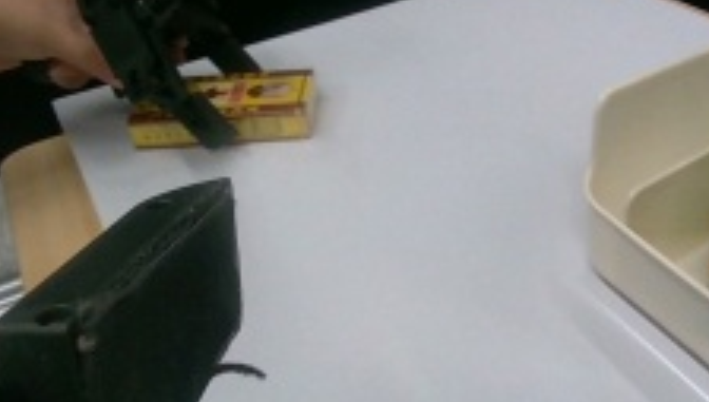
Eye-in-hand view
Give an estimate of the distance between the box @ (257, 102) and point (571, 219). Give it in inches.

My estimate is 8.9 inches.

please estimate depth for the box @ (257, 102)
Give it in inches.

The depth is 18.8 inches.

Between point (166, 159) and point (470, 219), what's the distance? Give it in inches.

I'd say 8.4 inches.

